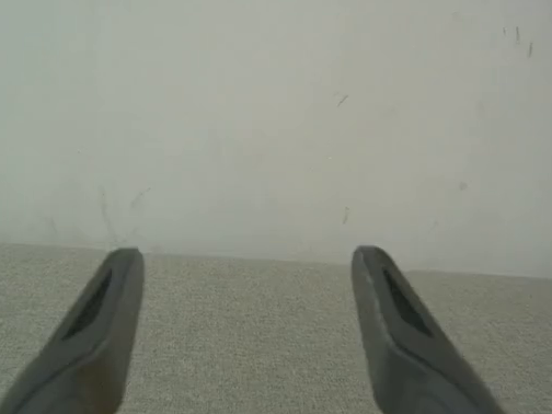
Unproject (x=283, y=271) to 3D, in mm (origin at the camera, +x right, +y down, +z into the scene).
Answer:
(5, 53, 450)

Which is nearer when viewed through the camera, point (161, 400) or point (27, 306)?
point (161, 400)

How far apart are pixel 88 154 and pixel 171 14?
169mm

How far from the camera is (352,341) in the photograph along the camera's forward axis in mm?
368

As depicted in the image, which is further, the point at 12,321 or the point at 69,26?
the point at 69,26

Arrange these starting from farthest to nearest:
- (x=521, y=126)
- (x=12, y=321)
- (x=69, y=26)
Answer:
(x=521, y=126), (x=69, y=26), (x=12, y=321)

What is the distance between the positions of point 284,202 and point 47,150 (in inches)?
10.00

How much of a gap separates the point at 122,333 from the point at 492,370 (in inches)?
12.73

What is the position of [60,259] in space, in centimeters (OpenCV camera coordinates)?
(-17.4, 4.2, 43.5)

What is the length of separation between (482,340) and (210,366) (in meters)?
0.194

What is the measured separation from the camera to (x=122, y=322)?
87 millimetres

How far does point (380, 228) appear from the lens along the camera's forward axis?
622mm

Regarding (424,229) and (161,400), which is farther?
(424,229)

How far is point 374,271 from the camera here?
0.094 metres

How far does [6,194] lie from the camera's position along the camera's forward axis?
0.569 meters

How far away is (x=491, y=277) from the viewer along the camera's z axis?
48.3 centimetres

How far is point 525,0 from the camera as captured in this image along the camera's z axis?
0.517 meters

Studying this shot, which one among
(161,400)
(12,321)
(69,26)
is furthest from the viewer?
(69,26)

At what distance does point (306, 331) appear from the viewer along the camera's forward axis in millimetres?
370

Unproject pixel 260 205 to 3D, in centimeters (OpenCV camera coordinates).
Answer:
(-1.9, -0.2, 59.7)

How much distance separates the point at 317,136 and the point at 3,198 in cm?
34.0

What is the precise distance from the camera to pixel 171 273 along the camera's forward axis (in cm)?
42.7

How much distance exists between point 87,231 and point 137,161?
105 millimetres
